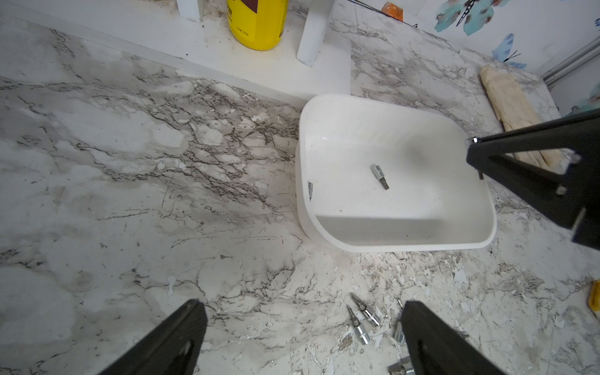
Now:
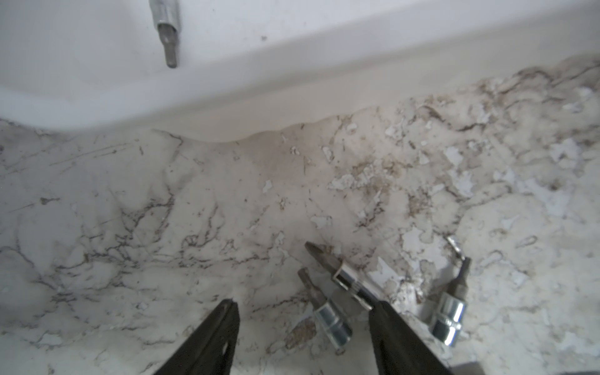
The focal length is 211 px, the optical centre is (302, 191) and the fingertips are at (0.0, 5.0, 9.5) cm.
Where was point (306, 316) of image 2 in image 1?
[348, 332]
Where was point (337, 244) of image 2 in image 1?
[361, 298]
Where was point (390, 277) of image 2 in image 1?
[380, 315]
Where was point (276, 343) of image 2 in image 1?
[335, 347]
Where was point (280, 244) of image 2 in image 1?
[340, 296]
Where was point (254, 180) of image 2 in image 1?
[331, 265]
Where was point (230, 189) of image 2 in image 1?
[321, 267]
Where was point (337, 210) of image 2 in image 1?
[361, 283]
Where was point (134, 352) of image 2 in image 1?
[259, 353]
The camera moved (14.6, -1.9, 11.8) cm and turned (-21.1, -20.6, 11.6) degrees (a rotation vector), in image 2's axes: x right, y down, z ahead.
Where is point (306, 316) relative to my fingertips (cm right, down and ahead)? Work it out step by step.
Match in image 1: (348, 332)
Lens distortion: small
Corrected for the turn = (348, 332) rotated by (21.1, 20.6, -11.6) degrees = (445, 233)
Disparity in x = 445 - 306 = 139 px
Pixels from centre = 445 - 302 = 143 px
Depth = (focal length * move right - pixels from centre * move ahead) / disparity = (211 * 14.6 - 143 * 11.8) / 139 = (3080.6 - 1687.4) / 139 = 1393.2 / 139 = 10.0 cm
Right of the camera ≈ 0.2 cm
Down from the camera ≈ 5.6 cm
From the fingertips = (right, down, depth) - fingertips = (0.2, 5.6, 10.0) - (0.0, 5.0, 9.5) = (0.2, 0.6, 0.5) cm
If I closed now, would that point be between the fingertips? yes
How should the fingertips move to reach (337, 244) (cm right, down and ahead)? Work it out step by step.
Match in image 1: (361, 298)
Lens distortion: small
Corrected for the turn = (361, 298) rotated by (21.1, 20.6, -11.6) degrees = (460, 201)
Disparity in x = 460 - 337 = 123 px
Pixels from centre = 460 - 302 = 158 px
Depth = (focal length * move right - pixels from centre * move ahead) / disparity = (211 * 14.6 - 158 * 11.8) / 123 = (3080.6 - 1864.4) / 123 = 1216.2 / 123 = 9.9 cm
Right of the camera = (x - centre x) * depth / focal length = (337 - 302) * 9.9 / 211 = 1.6 cm
Down from the camera = (y - centre y) * depth / focal length = (244 - 191) * 9.9 / 211 = 2.5 cm
From the fingertips = (right, down, depth) - fingertips = (1.6, 2.5, 9.9) - (0.0, 5.0, 9.5) = (1.6, -2.5, 0.4) cm
If I closed now, would that point be between the fingertips? no
